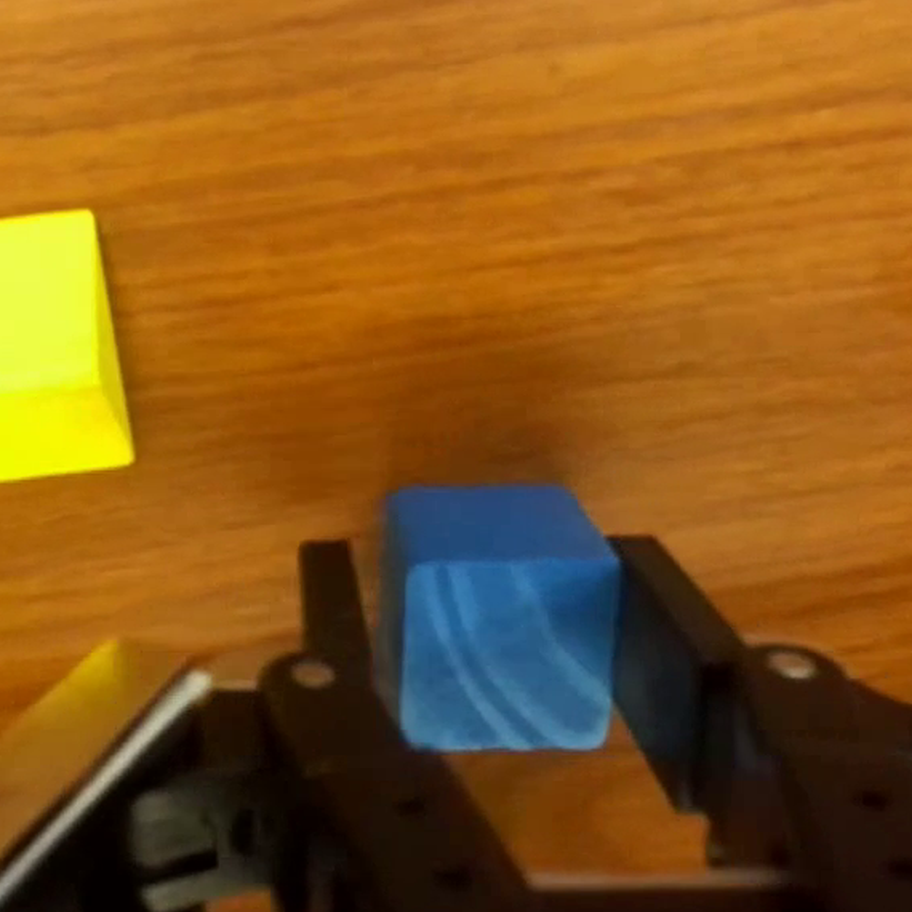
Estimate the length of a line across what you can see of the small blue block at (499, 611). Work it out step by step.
Real size ≈ 4.0 cm
Edges: (499, 485), (499, 749)
Size in the image = 749 − 485 = 264 px
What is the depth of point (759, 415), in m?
0.183
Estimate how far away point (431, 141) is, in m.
0.168
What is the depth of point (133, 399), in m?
0.180
